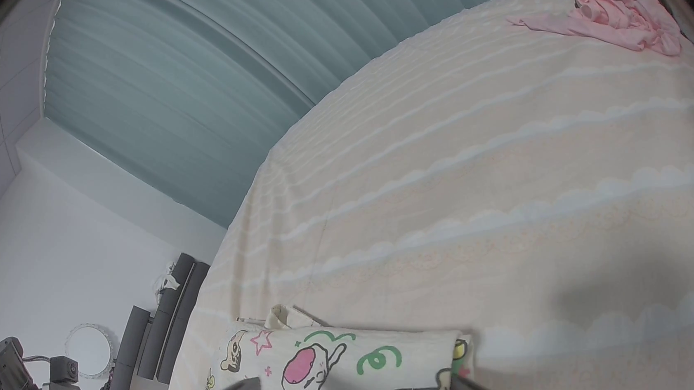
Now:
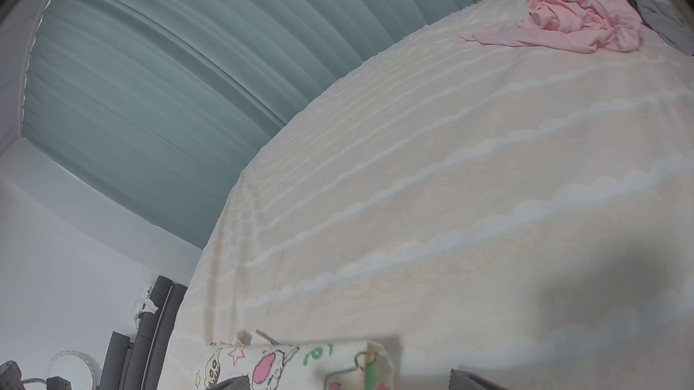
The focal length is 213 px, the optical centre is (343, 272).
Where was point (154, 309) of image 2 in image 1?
[176, 286]
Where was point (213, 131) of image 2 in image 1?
[241, 110]
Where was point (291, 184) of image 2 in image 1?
[331, 156]
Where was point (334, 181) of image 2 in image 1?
[384, 151]
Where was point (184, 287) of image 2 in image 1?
[207, 265]
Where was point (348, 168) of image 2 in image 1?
[401, 138]
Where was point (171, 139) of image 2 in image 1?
[198, 117]
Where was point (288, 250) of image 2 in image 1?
[333, 220]
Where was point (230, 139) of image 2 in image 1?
[259, 118]
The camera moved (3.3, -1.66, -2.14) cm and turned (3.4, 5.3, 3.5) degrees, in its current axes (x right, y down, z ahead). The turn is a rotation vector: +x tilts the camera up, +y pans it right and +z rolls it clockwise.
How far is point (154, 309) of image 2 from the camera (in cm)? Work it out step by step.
Same point in image 1: (176, 286)
Lens distortion: too large to triangulate
Depth: about 152.0 cm
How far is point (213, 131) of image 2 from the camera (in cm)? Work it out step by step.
Same point in image 1: (241, 110)
Lens distortion: too large to triangulate
Depth: about 109.0 cm
